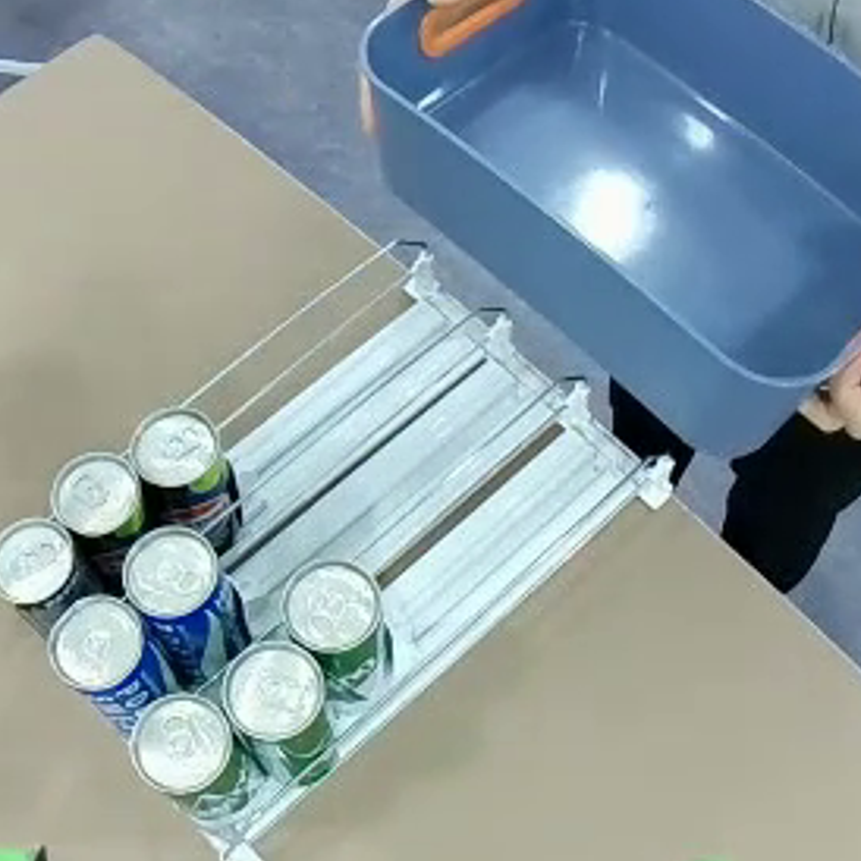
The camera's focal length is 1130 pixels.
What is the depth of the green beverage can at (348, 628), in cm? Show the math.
Physical size: about 4.8 cm
Edge pixels: (292, 640), (385, 621)
Size in the image = sqrt((385 - 292)^2 + (640 - 621)^2) = 95 px
Distance = focal length * physical size / size in the image = 1130 * 4.8 / 95 = 57.1 cm
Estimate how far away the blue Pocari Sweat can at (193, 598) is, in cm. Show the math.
Physical size: about 4.8 cm
Edge pixels: (149, 625), (227, 578)
Size in the image = sqrt((227 - 149)^2 + (625 - 578)^2) = 91 px
Distance = focal length * physical size / size in the image = 1130 * 4.8 / 91 = 59.6 cm
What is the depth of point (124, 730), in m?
0.66
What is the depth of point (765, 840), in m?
0.65
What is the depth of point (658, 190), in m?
0.60
